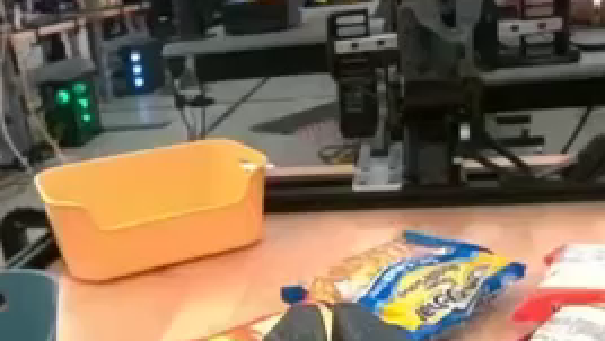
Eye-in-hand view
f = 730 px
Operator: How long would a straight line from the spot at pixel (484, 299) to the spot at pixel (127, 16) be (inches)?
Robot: ~228.3 inches
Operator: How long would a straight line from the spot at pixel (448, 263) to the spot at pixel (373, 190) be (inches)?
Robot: ~9.0 inches
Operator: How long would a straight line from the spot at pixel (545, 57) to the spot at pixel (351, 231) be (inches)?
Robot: ~9.0 inches
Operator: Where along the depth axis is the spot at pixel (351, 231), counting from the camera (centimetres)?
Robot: ~69.7 centimetres
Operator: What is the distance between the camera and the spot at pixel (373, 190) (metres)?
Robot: ~0.751 metres
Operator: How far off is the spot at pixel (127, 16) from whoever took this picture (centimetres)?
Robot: ~593.1 centimetres
